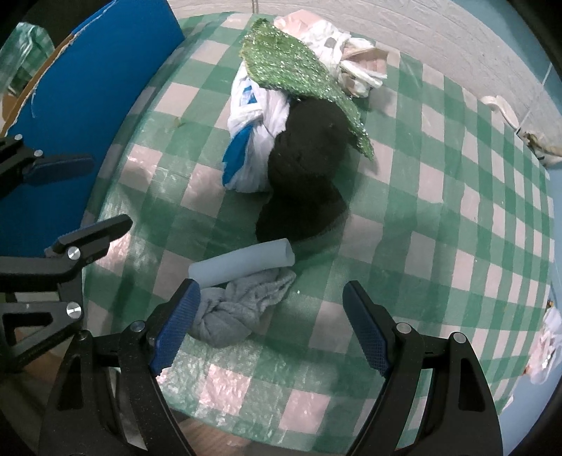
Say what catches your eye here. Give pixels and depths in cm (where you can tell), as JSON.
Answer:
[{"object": "green checked table", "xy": [456, 245], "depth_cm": 14.5}, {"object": "pale blue foam tube", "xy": [242, 264], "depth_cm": 13.0}, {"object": "green glittery cloth", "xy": [295, 66], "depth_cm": 9.9}, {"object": "grey crumpled cloth", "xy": [239, 309], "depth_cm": 11.6}, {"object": "plastic bag", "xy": [544, 344]}]

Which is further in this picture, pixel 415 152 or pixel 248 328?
pixel 415 152

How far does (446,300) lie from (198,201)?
0.226 m

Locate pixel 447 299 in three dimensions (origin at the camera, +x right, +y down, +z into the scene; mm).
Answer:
(156, 64, 138)

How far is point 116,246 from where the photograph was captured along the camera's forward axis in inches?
5.55

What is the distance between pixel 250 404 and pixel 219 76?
27.5 cm

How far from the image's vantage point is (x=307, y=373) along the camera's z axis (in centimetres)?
12.7

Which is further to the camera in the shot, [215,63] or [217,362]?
[215,63]

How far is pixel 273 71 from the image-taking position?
8.6cm

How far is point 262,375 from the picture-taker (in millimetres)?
127

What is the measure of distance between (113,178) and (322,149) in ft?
0.540

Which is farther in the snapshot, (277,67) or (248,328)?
(248,328)

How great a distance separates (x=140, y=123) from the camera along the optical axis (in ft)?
0.496

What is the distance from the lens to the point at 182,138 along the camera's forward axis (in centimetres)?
15.5

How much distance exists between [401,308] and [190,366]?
0.546 ft

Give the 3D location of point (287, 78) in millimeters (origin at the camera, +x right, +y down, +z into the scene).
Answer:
(7, -72, 87)

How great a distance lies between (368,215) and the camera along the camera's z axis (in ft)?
0.502

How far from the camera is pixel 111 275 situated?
5.42 inches
